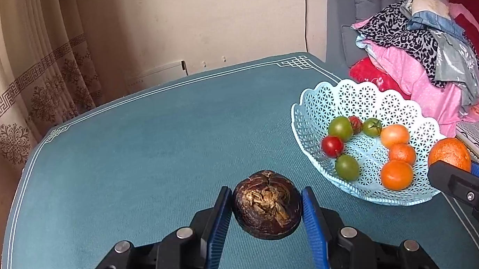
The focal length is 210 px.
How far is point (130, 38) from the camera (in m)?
1.003
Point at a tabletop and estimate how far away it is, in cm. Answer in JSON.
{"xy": [128, 155], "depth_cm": 28.5}
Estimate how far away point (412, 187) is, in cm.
20.4
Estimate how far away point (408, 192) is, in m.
0.198
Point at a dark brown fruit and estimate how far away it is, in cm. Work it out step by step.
Position in the image: (266, 204)
Edges: (238, 224), (296, 188)
Size in pixels = sqrt((296 - 238)^2 + (224 - 188)^2) = 68 px
True size ≈ 3.7 cm
Depth = focal length * true size / size in pixels = 210 * 3.7 / 68 = 11.4 cm
